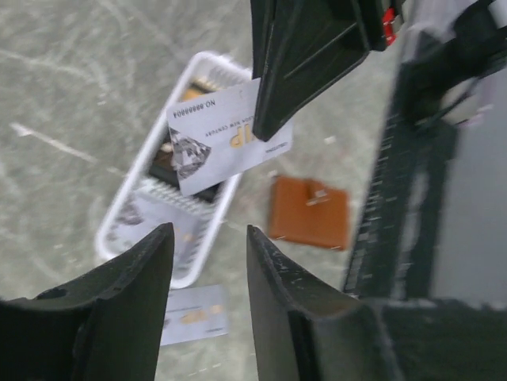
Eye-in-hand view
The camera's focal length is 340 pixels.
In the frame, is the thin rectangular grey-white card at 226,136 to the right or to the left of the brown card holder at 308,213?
left

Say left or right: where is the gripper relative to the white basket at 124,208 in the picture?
right

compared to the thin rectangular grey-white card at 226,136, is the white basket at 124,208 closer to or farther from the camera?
farther

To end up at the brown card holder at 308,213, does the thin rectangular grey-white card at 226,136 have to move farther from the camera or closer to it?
farther

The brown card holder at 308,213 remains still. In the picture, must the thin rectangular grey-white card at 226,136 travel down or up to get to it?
down

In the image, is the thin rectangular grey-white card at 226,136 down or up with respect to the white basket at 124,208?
up

